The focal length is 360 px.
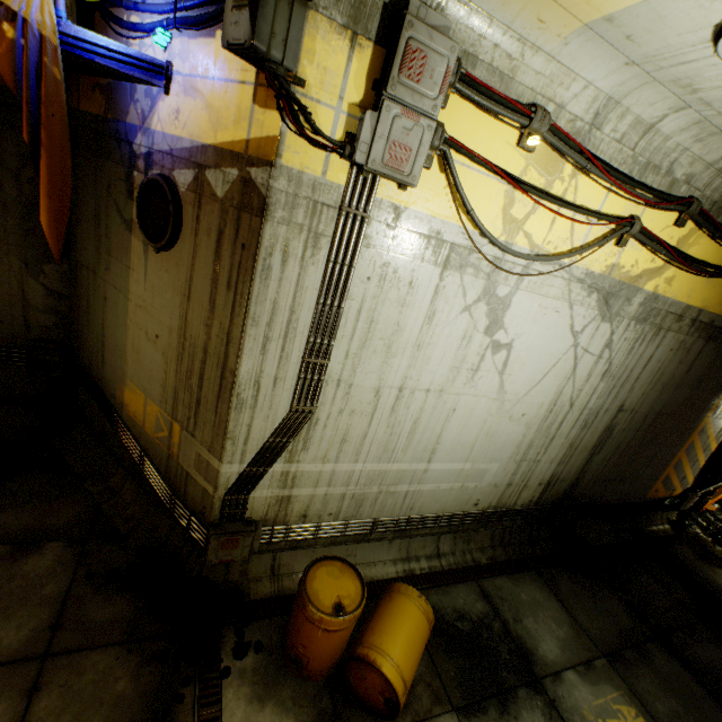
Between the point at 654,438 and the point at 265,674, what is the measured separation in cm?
837

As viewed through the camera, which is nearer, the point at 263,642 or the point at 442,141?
the point at 442,141

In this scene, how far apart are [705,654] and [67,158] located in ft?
39.0

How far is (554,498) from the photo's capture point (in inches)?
290

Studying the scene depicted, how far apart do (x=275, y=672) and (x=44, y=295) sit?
6.53 m

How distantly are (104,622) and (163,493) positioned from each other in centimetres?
150

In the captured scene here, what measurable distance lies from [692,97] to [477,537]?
7006 mm

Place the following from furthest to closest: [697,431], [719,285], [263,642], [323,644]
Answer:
1. [697,431]
2. [719,285]
3. [263,642]
4. [323,644]

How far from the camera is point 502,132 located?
12.1ft

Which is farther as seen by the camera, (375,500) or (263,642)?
(375,500)

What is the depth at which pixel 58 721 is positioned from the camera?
3.49 meters

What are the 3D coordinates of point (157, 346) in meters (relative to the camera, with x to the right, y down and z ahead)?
(-2.66, -0.18, 4.71)

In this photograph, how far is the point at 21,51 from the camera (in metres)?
3.28

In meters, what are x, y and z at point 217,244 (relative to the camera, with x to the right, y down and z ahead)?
(-1.49, -1.21, 3.73)

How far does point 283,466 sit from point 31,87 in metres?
4.60

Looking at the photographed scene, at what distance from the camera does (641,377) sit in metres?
6.47

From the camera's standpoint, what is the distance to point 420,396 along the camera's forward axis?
4.90m

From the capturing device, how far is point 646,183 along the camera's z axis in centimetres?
457

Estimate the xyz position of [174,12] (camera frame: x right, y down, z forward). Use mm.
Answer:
(-1751, -3263, 3385)

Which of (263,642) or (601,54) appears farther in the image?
(263,642)

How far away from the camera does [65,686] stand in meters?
3.72

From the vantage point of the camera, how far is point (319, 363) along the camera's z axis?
13.5 ft

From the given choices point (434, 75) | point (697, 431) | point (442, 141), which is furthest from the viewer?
point (697, 431)
